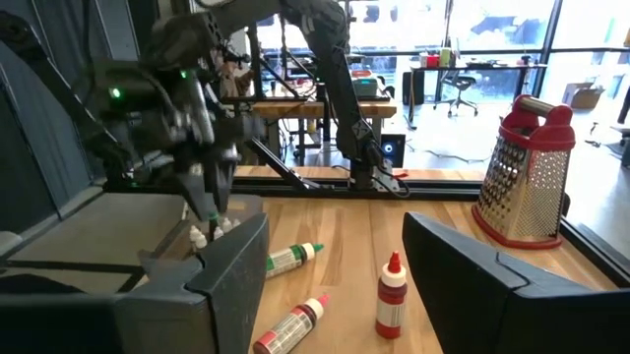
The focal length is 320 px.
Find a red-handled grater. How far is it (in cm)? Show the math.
Position in the image: (517, 209)
Endpoints: (513, 247), (534, 98)
Span in the image = sqrt((534 - 513)**2 + (247 - 98)**2) = 150 px
Real span ~ 25.6 cm
Depth = focal length * real span / span in the image = 320 * 25.6 / 150 = 54.6 cm
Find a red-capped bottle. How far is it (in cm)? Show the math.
Position in the image: (392, 281)
Endpoints: (378, 294), (405, 296)
Span in the image = sqrt((405 - 378)**2 + (296 - 294)**2) = 27 px
Real span ~ 3.0 cm
Depth = focal length * real span / span in the image = 320 * 3.0 / 27 = 35.6 cm
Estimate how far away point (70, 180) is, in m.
2.550
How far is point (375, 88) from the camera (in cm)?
182.7
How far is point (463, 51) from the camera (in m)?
3.801
